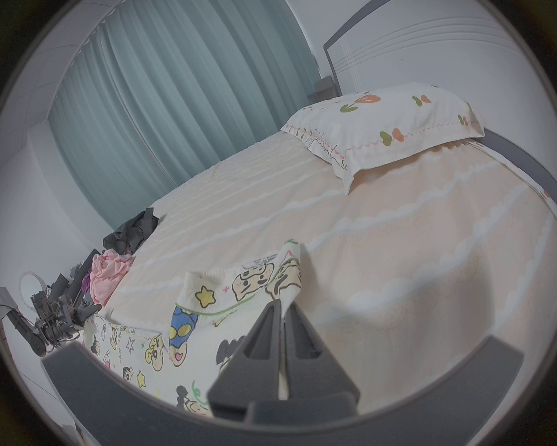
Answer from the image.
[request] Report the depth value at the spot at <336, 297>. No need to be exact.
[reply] About 11 cm
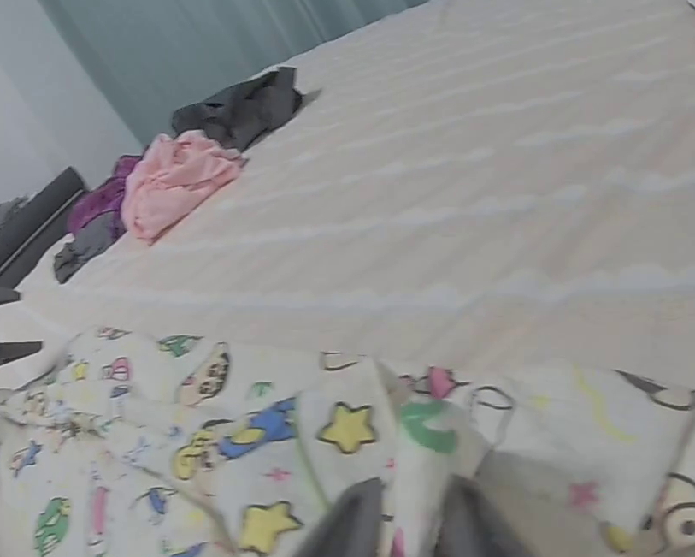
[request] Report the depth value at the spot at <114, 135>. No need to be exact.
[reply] About 258 cm
